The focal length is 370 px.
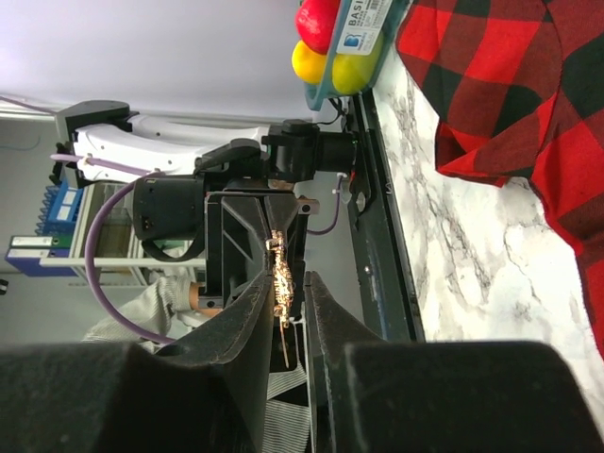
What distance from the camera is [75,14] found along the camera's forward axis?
63.9 cm

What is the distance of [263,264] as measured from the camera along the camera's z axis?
0.181 m

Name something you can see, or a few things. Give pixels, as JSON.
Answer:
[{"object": "ornament", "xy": [280, 278]}]

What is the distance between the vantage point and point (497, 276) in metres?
0.283

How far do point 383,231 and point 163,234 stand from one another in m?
0.288

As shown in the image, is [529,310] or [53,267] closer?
[529,310]

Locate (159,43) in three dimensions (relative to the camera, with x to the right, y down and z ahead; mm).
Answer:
(-277, -354, 703)

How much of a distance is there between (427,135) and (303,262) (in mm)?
211

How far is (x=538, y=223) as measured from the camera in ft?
0.806

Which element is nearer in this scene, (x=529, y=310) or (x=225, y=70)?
(x=529, y=310)

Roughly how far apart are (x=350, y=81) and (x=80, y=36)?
20.63 inches

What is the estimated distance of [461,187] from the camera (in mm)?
328

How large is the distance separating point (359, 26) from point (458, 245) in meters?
0.282

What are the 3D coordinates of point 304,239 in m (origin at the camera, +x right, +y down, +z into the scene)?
(0.000, 0.008, 0.279)

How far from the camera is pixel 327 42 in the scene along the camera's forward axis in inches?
18.71

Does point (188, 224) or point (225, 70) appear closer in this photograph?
point (188, 224)

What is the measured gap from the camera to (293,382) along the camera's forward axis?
1010 mm

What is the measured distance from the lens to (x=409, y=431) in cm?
2.9
